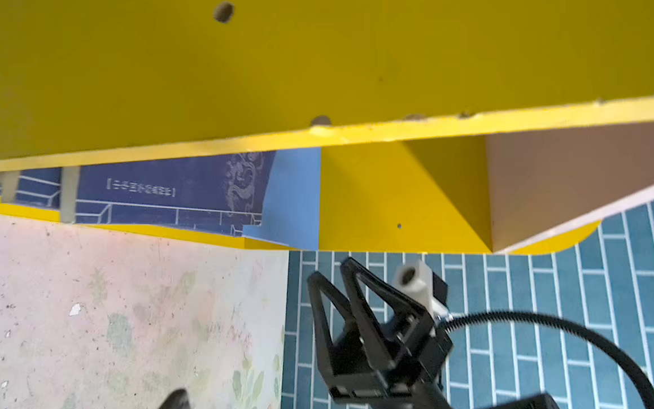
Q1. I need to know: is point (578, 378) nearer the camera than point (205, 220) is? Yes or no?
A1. No

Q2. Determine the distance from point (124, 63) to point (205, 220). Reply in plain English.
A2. Taking depth into account, point (124, 63) and point (205, 220) are 153 mm apart.

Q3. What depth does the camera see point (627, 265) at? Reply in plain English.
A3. Along the camera's viewing axis, point (627, 265) is 753 mm out.

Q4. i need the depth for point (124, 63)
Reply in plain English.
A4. Measured from the camera, point (124, 63) is 114 mm away.

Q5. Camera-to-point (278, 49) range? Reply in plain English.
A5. Point (278, 49) is at a depth of 100 mm.

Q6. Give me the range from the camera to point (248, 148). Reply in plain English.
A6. Measured from the camera, point (248, 148) is 107 mm away.

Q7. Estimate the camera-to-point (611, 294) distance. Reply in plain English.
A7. In this image, the depth of point (611, 294) is roughly 750 mm.

